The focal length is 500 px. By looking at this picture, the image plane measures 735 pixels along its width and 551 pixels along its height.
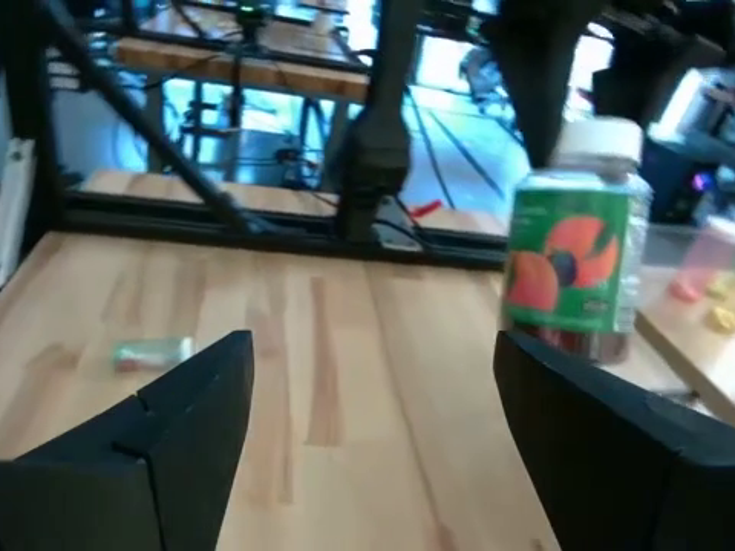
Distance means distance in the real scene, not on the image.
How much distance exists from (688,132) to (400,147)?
388.8 centimetres

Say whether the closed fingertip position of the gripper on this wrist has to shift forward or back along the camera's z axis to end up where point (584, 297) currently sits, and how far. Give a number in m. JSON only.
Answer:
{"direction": "forward", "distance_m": 0.124}

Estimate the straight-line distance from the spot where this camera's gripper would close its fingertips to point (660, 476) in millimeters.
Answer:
57

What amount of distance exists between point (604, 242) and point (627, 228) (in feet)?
0.04

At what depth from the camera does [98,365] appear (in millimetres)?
403

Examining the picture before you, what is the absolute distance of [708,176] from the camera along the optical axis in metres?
3.12

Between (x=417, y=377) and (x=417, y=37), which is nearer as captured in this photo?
(x=417, y=377)

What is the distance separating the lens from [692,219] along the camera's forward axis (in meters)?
3.30

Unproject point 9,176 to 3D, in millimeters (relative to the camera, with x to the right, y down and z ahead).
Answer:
(-358, -99, 471)

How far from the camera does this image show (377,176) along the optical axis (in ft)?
1.89

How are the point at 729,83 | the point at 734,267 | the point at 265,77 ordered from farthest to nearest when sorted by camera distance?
the point at 729,83 > the point at 265,77 > the point at 734,267

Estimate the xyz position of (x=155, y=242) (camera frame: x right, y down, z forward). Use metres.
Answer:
(-0.250, -0.039, 0.568)

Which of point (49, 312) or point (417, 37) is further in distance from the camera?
point (417, 37)

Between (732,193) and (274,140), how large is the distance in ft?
9.76

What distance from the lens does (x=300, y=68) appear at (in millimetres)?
1517

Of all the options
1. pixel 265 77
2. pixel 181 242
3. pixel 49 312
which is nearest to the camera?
pixel 49 312

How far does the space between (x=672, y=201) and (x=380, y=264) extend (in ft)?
10.39

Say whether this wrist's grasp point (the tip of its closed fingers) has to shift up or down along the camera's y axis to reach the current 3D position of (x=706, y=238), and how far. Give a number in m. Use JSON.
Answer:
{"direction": "up", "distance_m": 0.045}

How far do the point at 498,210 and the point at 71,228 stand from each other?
8.805 feet

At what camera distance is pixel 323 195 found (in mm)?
771

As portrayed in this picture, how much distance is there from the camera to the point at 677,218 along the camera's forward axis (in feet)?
10.66

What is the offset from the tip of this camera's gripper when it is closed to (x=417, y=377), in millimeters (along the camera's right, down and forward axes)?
(42, 78, 364)

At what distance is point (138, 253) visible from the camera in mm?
544

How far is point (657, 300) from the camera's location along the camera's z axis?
38.5 centimetres

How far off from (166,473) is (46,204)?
575mm

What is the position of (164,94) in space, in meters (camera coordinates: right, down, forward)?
(-0.611, -0.546, 1.447)

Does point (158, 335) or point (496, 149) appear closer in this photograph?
point (158, 335)
